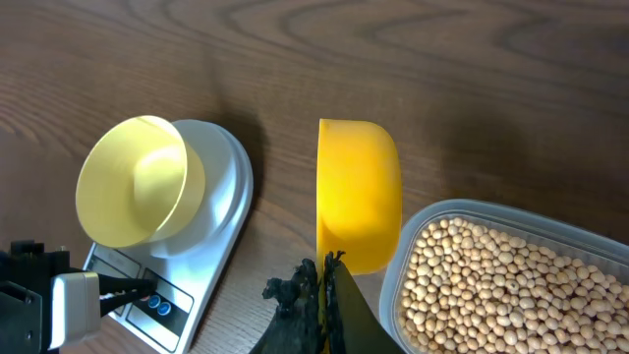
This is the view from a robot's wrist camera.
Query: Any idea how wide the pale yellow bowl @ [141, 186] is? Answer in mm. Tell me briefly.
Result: About 117 millimetres across.
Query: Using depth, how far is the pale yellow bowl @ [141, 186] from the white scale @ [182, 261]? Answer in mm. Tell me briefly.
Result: They're about 89 millimetres apart.
